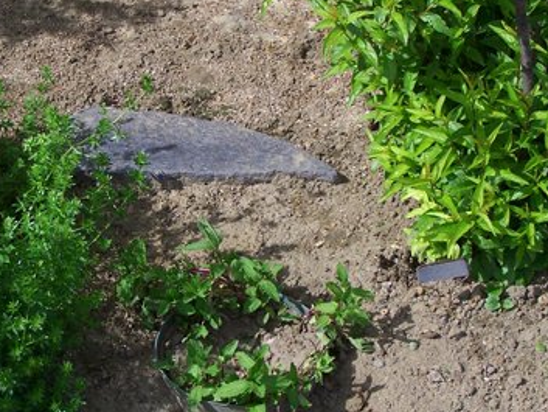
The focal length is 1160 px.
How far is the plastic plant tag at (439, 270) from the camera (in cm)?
415.6
